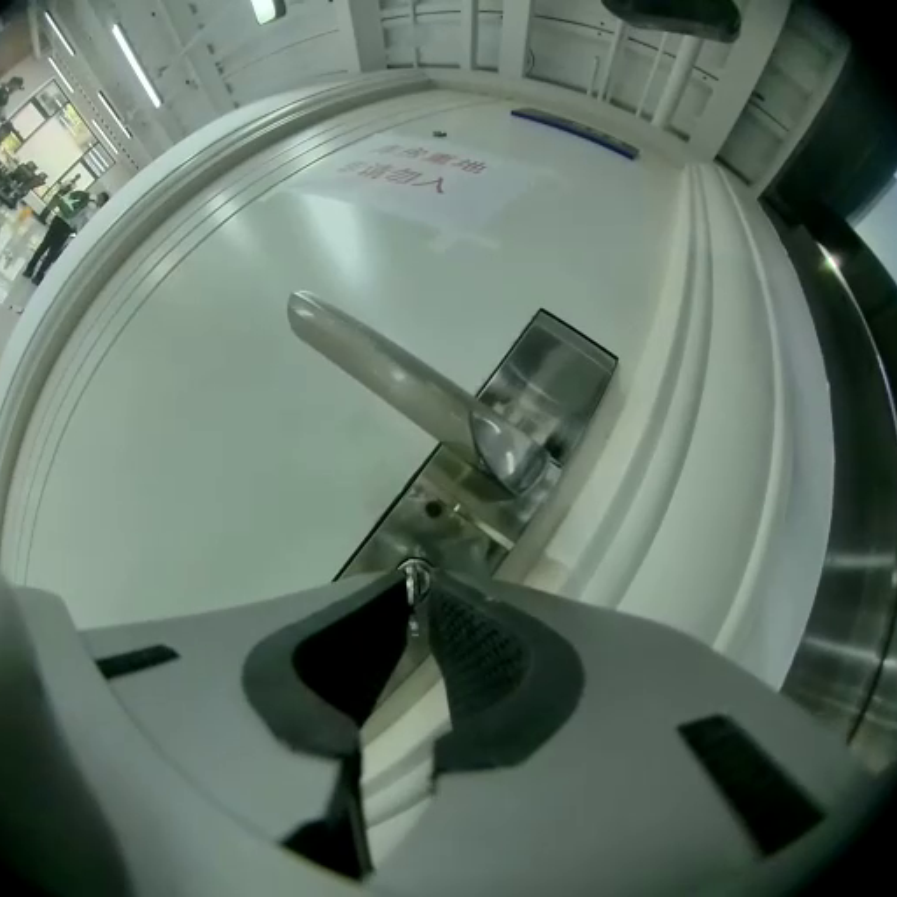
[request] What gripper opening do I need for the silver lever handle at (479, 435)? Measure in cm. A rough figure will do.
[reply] 2 cm.
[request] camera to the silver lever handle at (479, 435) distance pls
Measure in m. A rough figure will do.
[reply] 0.10 m.
